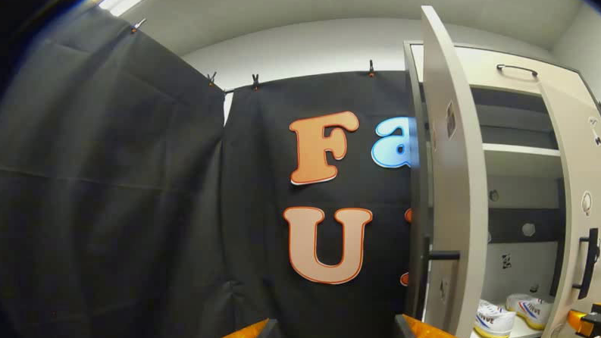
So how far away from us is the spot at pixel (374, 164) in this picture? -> Approximately 33.0 inches.
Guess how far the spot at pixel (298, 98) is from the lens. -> Approximately 41.5 inches.
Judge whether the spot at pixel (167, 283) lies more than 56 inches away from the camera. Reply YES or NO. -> NO.
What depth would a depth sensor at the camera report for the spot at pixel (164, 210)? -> Approximately 26.8 inches.
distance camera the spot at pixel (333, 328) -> Approximately 27.4 inches.
